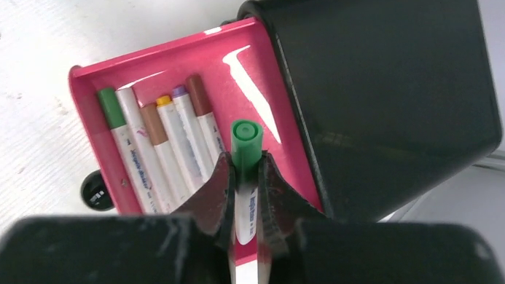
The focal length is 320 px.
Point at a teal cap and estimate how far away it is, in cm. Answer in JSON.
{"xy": [110, 104], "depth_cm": 23.1}
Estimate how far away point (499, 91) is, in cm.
44.5
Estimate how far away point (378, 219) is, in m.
0.240
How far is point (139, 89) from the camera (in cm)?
24.0
